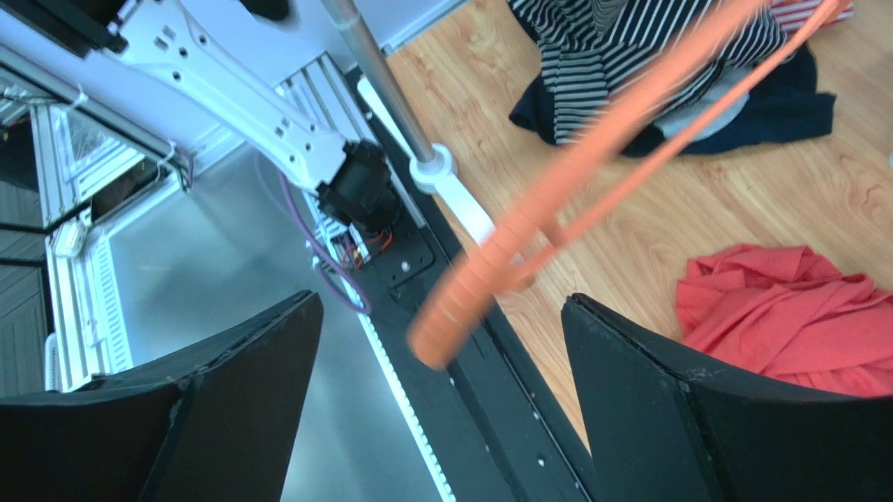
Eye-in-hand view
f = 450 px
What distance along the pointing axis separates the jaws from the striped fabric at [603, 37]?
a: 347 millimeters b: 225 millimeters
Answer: a
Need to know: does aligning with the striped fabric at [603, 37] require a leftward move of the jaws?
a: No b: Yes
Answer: a
